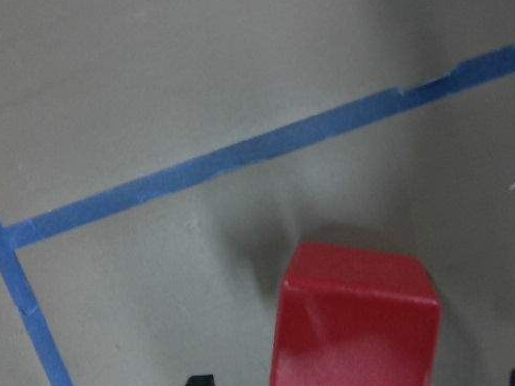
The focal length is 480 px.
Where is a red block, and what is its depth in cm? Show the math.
Position in the image: (358, 312)
Edges: (276, 330), (433, 355)
Apparent span = sqrt((433 - 276)^2 + (355 - 330)^2) = 159 px
Real span ≈ 4.8 cm
Distance = focal length * real span / apparent span = 480 * 4.8 / 159 = 14.5 cm
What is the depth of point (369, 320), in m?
0.144
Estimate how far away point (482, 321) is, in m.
0.194
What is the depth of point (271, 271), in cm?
19.6
